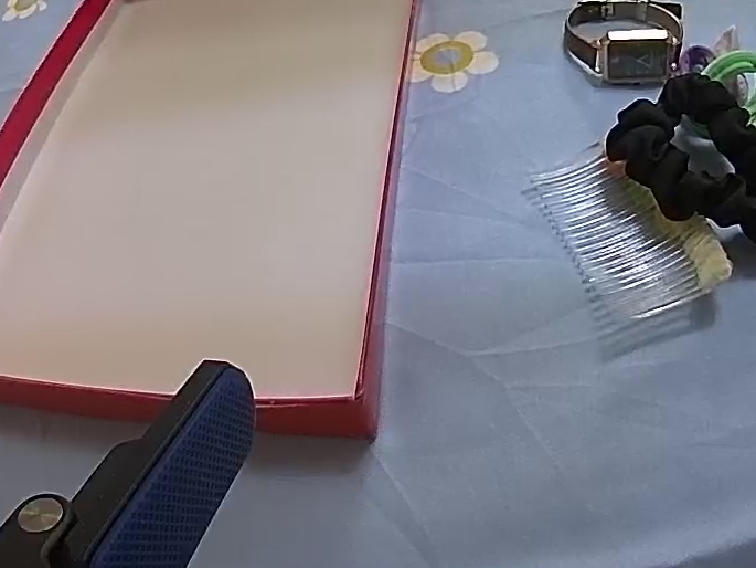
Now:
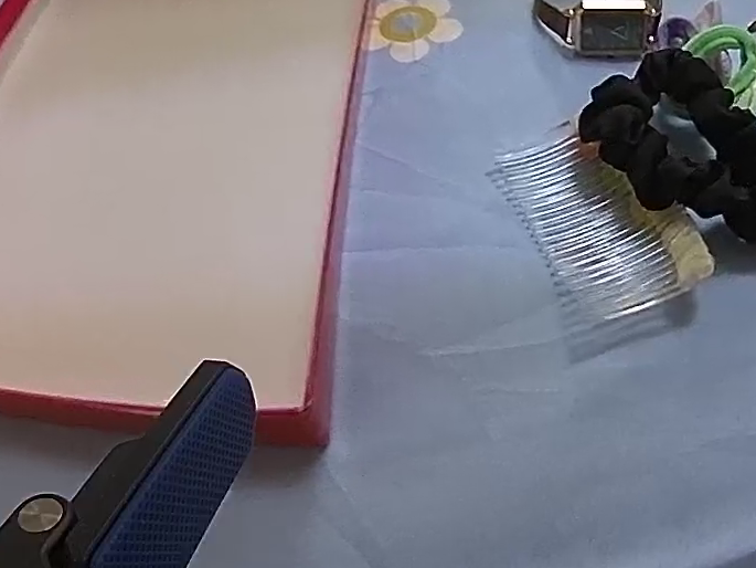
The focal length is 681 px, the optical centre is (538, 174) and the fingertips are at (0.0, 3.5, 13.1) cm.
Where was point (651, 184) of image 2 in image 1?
[673, 197]
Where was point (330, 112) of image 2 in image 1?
[376, 138]
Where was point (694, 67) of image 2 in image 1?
[712, 90]
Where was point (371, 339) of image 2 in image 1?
[416, 342]
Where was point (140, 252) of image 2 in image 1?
[199, 265]
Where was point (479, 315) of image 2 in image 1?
[516, 319]
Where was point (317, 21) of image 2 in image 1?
[362, 55]
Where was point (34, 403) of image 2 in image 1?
[101, 400]
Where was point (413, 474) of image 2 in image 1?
[455, 461]
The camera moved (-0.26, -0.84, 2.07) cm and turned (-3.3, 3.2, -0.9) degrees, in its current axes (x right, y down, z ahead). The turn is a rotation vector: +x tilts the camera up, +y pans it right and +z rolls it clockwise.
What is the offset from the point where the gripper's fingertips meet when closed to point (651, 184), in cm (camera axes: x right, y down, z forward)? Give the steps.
Same point in image 1: (673, 197)
Lens distortion: small
Corrected for the turn = (673, 197) rotated by (3.3, -3.2, 0.9) degrees = (634, 160)
Shift in y = 160 − 184 = -24 px
Pixels from centre = 160 − 174 = -14 px
Depth = (focal length × move down − pixels from centre × move ahead) ÷ shift = (681 × (-0.84) − (-14) × 2.07) ÷ (-24) = (-572.04 − (-28.98)) ÷ (-24) = -543.06 ÷ (-24) = 22.6 cm
Right of the camera = (x − centre x) × depth ÷ focal length = (651 − 538) × 22.6 ÷ 681 = 3.8 cm
Down from the camera = (y − centre y) × depth ÷ focal length = (184 − 174) × 22.6 ÷ 681 = 0.3 cm
From the fingertips = (right, down, depth) − fingertips = (3.8, 0.3, 22.6) − (0.0, 3.5, 13.1) = (3.8, -3.2, 9.5) cm
Would the fingertips close on that exact spot? no
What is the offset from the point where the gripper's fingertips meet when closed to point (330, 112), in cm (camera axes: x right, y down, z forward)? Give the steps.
Same point in image 1: (376, 138)
Lens distortion: too large to triangulate
Estimated depth ≈ 26.3 cm
Right of the camera ≈ -8.3 cm
Down from the camera ≈ -2.5 cm
From the fingertips = (right, down, depth) − fingertips = (-8.3, -2.5, 26.3) − (0.0, 3.5, 13.1) = (-8.3, -6.0, 13.2) cm
Would the fingertips close on that exact spot? no
